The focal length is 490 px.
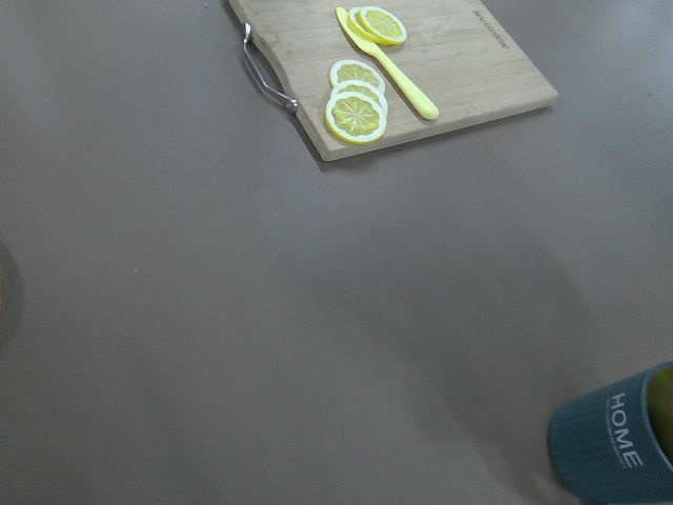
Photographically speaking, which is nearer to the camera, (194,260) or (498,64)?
(194,260)

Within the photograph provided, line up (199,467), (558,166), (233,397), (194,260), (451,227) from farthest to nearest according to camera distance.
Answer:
(558,166) → (451,227) → (194,260) → (233,397) → (199,467)

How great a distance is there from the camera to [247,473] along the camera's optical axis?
30.4 centimetres

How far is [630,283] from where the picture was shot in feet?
1.588

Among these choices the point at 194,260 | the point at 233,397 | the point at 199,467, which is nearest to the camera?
the point at 199,467

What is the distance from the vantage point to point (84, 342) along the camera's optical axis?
314 mm

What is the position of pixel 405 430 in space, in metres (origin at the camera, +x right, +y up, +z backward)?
(0.048, -0.124, -0.346)

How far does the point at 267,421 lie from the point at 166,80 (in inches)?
12.25

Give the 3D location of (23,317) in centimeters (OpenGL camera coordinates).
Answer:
(-20.0, -3.9, -31.1)

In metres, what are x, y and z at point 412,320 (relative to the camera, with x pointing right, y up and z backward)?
(0.061, -0.052, -0.392)

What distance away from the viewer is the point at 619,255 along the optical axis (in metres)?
0.500

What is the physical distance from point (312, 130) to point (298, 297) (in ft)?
0.530

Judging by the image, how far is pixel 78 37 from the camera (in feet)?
1.431

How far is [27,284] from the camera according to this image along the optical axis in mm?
321

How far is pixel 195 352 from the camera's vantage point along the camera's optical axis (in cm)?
33.1

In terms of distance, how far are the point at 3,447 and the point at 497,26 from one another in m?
0.653

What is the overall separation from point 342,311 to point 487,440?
0.467 ft

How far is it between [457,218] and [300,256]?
16.3 cm

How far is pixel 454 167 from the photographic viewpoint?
492 millimetres

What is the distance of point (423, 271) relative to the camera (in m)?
0.418

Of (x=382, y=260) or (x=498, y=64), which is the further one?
(x=498, y=64)

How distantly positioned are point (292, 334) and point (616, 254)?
0.354 m
